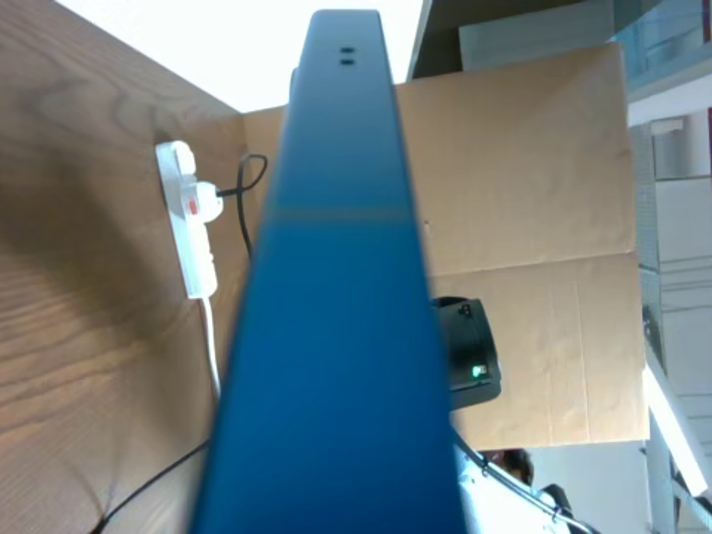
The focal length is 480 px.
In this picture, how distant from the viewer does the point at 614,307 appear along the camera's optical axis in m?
0.998

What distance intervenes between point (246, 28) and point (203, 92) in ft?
0.844

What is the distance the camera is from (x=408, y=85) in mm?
973

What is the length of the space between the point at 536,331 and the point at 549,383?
118 millimetres

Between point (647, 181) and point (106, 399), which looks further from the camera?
point (647, 181)

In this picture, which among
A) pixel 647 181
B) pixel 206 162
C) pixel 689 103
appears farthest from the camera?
pixel 647 181

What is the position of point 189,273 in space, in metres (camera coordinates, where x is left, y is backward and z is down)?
(0.220, -0.625, 0.009)

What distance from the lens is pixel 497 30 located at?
2.743 meters

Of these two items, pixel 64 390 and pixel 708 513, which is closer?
pixel 64 390

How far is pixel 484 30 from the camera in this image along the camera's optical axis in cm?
273.2

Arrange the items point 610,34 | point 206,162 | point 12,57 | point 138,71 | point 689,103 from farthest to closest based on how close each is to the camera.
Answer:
1. point 610,34
2. point 689,103
3. point 206,162
4. point 138,71
5. point 12,57

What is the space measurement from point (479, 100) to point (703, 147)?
2.568m

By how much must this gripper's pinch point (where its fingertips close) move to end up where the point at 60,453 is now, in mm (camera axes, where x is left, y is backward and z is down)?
(223, -264, 110)

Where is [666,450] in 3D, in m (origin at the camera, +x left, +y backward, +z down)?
(-2.134, -3.387, 1.262)

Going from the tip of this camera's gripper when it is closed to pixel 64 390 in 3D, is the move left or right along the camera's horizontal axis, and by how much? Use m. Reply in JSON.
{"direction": "left", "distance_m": 0.228}

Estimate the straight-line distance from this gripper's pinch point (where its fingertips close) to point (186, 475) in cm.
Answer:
55.1

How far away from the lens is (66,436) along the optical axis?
368 mm

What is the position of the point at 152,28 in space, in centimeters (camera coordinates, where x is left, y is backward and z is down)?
(23.3, -53.6, -27.2)

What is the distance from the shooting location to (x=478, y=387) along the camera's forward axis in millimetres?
319

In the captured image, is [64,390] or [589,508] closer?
[64,390]

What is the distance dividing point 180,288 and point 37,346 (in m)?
0.270

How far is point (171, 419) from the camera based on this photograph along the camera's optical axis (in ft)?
1.786

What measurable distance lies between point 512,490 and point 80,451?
0.359 meters

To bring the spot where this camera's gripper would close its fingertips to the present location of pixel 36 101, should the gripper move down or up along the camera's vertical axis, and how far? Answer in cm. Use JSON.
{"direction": "up", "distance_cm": 17.1}

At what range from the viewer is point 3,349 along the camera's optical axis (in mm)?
318

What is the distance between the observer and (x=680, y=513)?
330.1 cm

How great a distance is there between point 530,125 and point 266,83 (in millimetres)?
513
